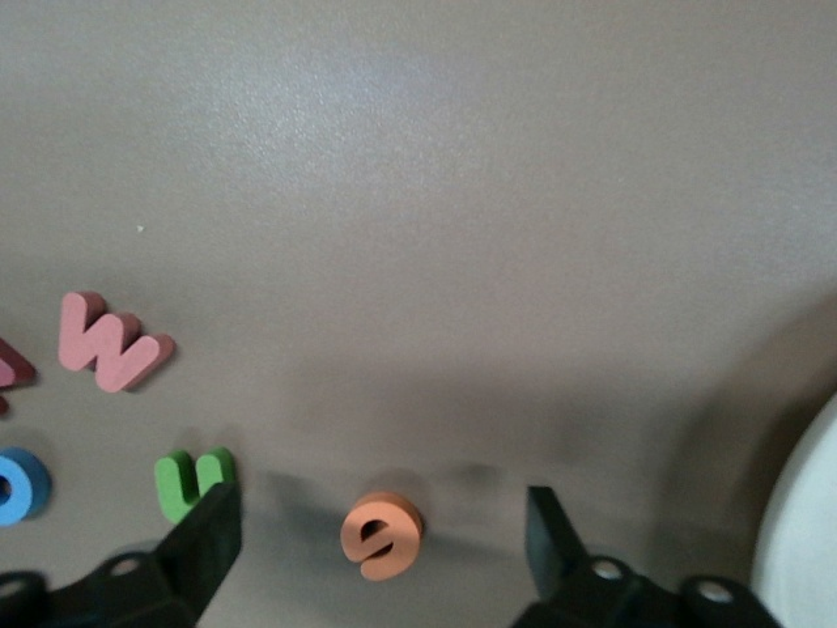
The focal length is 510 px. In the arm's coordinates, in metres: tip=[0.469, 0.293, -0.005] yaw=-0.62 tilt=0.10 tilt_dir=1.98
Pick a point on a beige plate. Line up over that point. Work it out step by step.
Beige plate: at (804, 537)
Going straight down, the gripper lands at: (388, 500)
Offset right in the picture ≈ 0.119 m
Offset up in the picture ≈ -0.002 m
Picture right, in the arm's axes = (cos(yaw), sin(yaw)) = (cos(-0.62), sin(-0.62)) = (0.814, -0.581)
Picture up, in the arm's axes = (-sin(yaw), cos(yaw)) = (0.581, 0.814)
Move = offset right × picture right + offset up × picture up = 0.119 × (0.814, -0.581) + (-0.002) × (0.581, 0.814) = (0.096, -0.071) m
New position = tip + move = (0.469, 0.293) + (0.096, -0.071) = (0.565, 0.222) m
Distance to move = √(0.096² + (-0.071)²) = 0.119 m
Lined up to begin with (within 0.02 m)? 0.119 ≥ 0.02, so no
